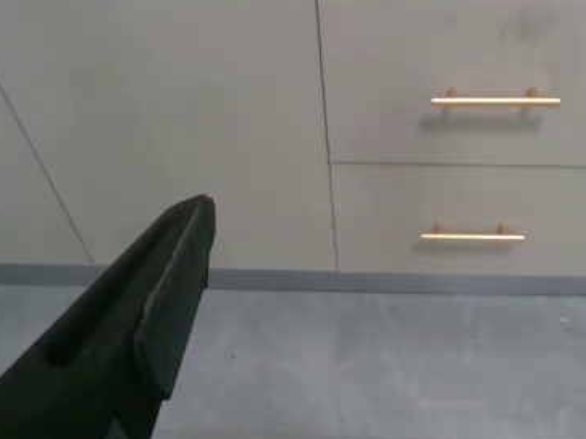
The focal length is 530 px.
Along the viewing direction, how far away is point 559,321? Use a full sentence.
Along the camera's viewing axis, point 559,321 is 82.8 centimetres out.
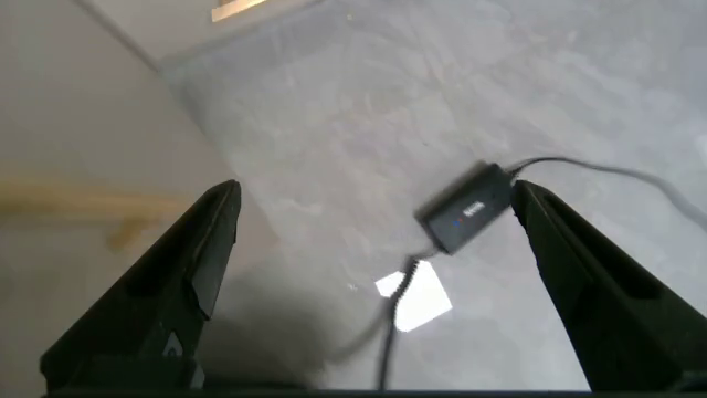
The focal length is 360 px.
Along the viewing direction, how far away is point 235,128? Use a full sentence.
Along the camera's viewing axis, point 235,128 is 76.5 centimetres out.
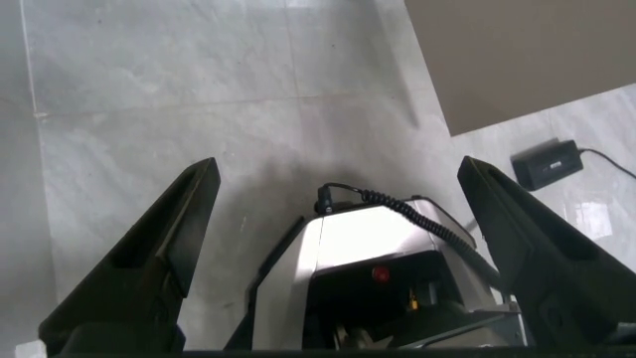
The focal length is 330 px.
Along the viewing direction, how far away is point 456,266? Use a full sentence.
Along the camera's viewing axis, point 456,266 is 61.4 centimetres out.
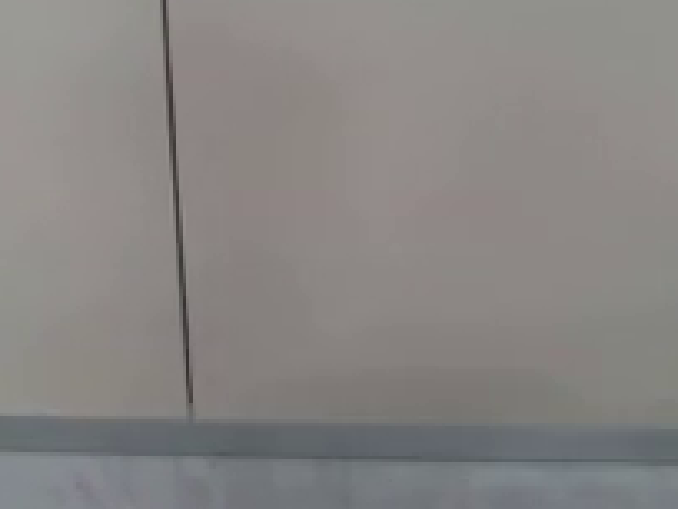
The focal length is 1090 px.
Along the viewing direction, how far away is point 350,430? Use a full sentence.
Along the camera's viewing axis, point 350,430 is 84.4 centimetres out.
